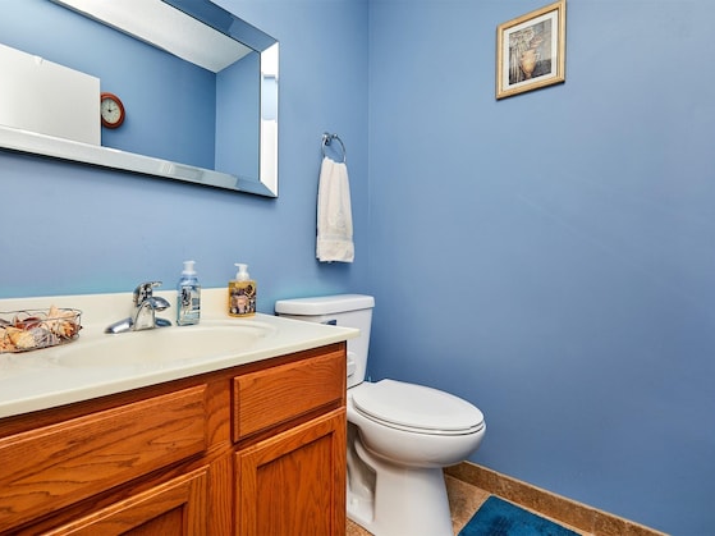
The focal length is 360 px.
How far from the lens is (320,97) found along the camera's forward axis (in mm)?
1514

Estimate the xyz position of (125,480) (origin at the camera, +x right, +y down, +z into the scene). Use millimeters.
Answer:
(-335, 307, 513)

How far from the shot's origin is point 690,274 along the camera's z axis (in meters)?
1.05

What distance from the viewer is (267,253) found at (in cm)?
132

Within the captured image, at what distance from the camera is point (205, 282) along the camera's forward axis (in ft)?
3.68

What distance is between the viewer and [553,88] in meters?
1.27

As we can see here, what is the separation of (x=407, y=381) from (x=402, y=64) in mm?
1481

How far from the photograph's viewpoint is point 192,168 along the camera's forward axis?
1.07m

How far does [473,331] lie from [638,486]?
2.23 feet

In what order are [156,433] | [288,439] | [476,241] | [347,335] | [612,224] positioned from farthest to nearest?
[476,241], [612,224], [347,335], [288,439], [156,433]

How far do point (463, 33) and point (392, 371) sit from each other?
1.51m

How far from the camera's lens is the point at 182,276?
999 mm

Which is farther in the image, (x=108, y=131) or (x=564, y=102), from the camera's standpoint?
(x=564, y=102)

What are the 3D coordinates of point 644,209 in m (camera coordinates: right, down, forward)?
(0.89, -0.18, 1.11)

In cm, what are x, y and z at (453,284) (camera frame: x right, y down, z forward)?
(41, 7, 151)

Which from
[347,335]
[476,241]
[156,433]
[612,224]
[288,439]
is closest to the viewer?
[156,433]

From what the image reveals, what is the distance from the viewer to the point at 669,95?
1.08 metres

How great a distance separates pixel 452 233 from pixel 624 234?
589 millimetres

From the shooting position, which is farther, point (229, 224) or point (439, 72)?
point (439, 72)

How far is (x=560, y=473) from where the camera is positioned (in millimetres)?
1260

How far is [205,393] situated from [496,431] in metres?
1.21

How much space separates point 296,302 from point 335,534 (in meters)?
0.70

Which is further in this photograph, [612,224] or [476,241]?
[476,241]
